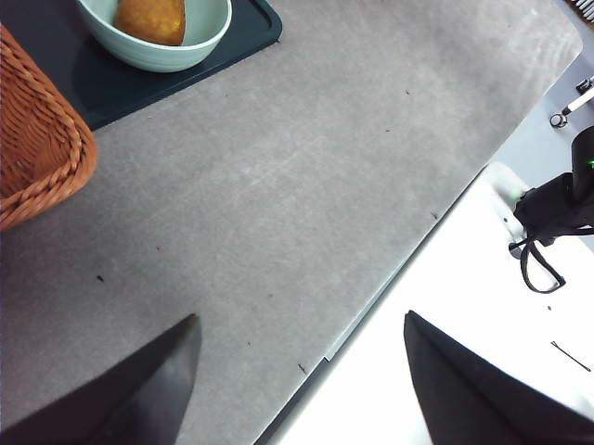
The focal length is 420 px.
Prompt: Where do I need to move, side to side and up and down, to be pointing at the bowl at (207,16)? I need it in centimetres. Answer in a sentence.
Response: To center the bowl at (207,16) on the tool axis, the gripper moves 8.5 centimetres to the left and 11.1 centimetres up.

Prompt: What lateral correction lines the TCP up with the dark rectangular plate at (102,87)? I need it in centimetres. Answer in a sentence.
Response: The lateral move that lines the hand up with the dark rectangular plate at (102,87) is 16.2 centimetres to the left.

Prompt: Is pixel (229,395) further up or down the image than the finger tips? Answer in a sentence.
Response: Pixel (229,395) is further down in the image.

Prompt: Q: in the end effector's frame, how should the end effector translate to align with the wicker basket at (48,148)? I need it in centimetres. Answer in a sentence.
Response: For a straight-on approach to the wicker basket at (48,148), shift the end effector 16.0 centimetres to the left and 2.2 centimetres up.

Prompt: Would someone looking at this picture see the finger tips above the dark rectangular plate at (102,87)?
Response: No.

